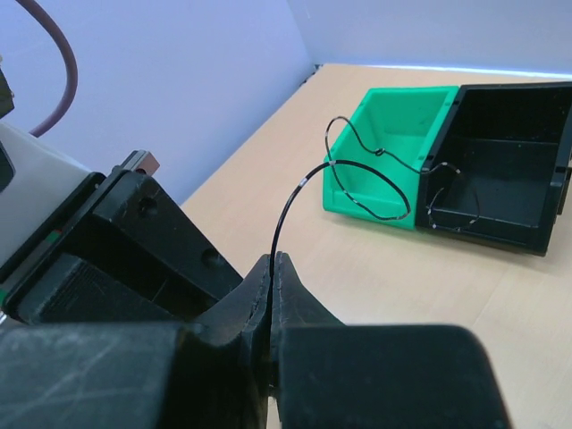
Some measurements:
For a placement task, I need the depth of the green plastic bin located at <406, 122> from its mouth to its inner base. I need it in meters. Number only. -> 0.075
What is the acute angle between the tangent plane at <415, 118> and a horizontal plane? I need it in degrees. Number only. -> 87
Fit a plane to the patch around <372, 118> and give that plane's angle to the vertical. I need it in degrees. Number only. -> 4
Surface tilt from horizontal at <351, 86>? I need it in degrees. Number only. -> 0
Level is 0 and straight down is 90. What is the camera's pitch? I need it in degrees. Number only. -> 43
